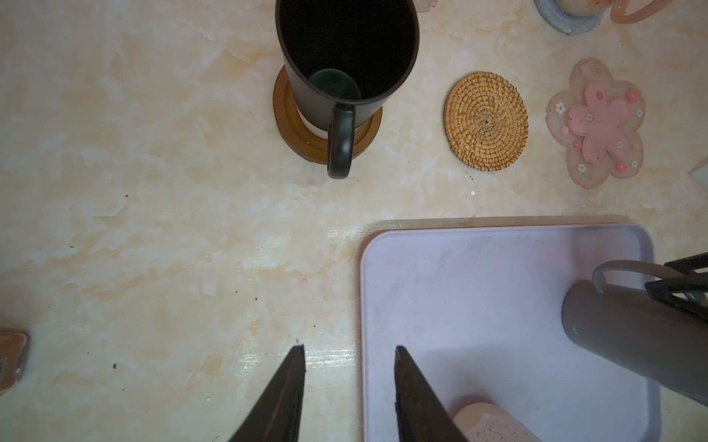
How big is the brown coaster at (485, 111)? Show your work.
Physical size ≈ 10.7 cm
Edges: (469, 75), (502, 168)
Size in the image = √((502 - 469)² + (168 - 75)²) = 99 px
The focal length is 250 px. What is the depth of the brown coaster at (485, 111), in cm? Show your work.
Depth = focal length · physical size / size in the image = 250 · 10.7 / 99 = 27.0 cm
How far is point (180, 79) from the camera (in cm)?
23.2
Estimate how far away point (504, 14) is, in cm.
29.8
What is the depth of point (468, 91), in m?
0.281
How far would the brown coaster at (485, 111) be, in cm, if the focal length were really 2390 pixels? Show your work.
Depth = focal length · physical size / size in the image = 2390 · 10.7 / 99 = 258.3 cm
